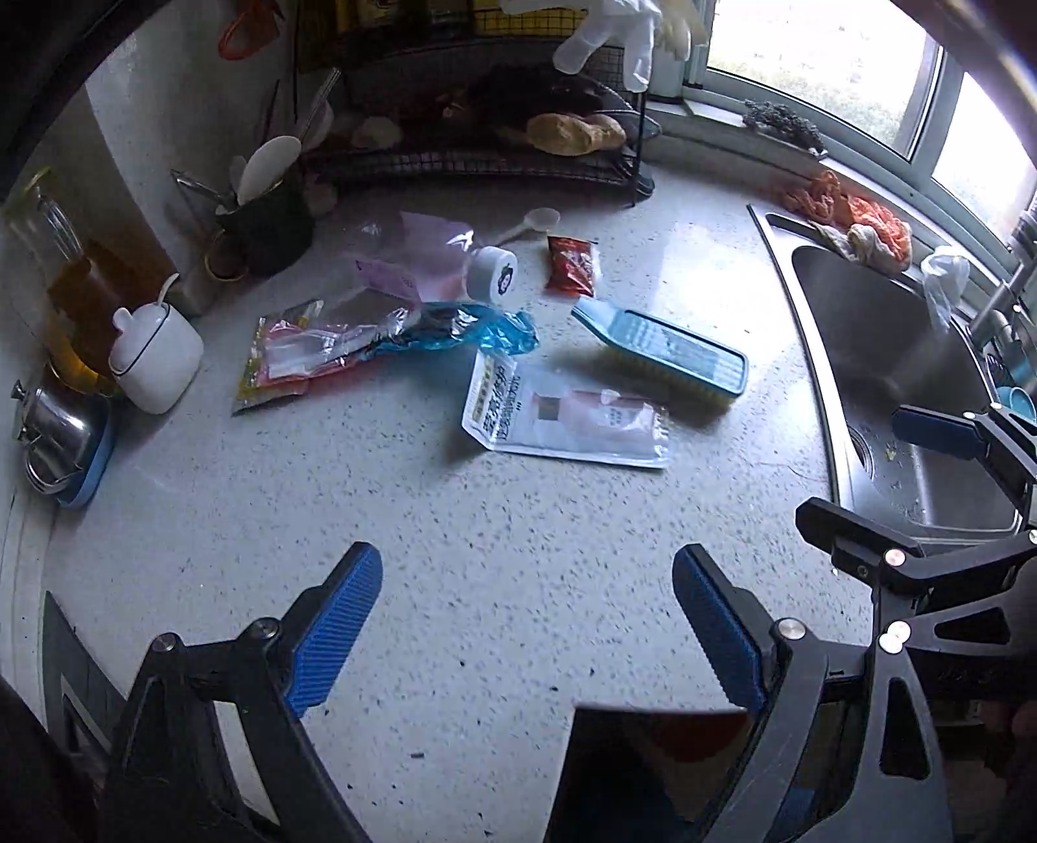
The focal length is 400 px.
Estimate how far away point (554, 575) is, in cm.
18.1
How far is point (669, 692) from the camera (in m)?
0.15
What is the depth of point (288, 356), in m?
0.24
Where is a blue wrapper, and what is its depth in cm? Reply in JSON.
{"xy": [467, 328], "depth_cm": 23.2}
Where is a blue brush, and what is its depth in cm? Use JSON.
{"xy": [668, 354], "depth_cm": 22.6}
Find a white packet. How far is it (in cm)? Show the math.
Pixel: (571, 419)
Endpoints: (467, 396), (669, 447)
Apparent size = sqrt((669 - 467)**2 + (447 - 396)**2) = 208 px
True size ~ 11.6 cm
Depth = focal length * true size / apparent size = 400 * 11.6 / 208 = 22.3 cm
